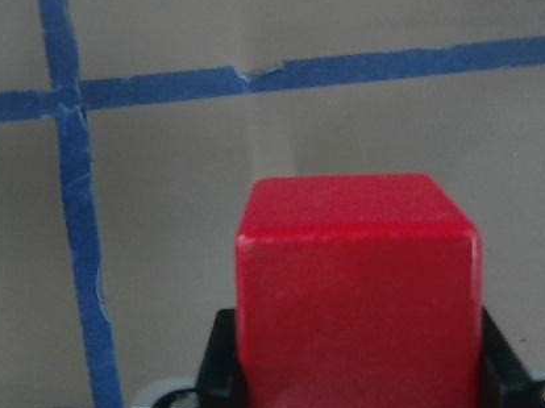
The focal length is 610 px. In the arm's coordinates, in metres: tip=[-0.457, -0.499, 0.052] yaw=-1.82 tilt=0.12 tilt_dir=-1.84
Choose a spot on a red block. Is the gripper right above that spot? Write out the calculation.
Red block: at (358, 303)
Going straight down, the gripper lands at: (348, 339)
Gap right in the image ≈ -0.003 m
Gap up in the image ≈ 0.023 m
Image right, in the arm's axes = (cos(yaw), sin(yaw)) = (cos(-1.82), sin(-1.82)) = (-0.247, -0.969)
Image up, in the arm's axes = (-sin(yaw), cos(yaw)) = (0.969, -0.247)
Move = gap right * image right + gap up * image up = -0.003 * (-0.247, -0.969) + 0.023 * (0.969, -0.247) = (0.023, -0.003) m
Goal = tip + move = (-0.457, -0.499) + (0.023, -0.003) = (-0.434, -0.502) m
Distance to move = sqrt(0.023^2 + (-0.003)^2) = 0.023 m
Lined up (within 0.02 m)? 0.023 >= 0.02, so no
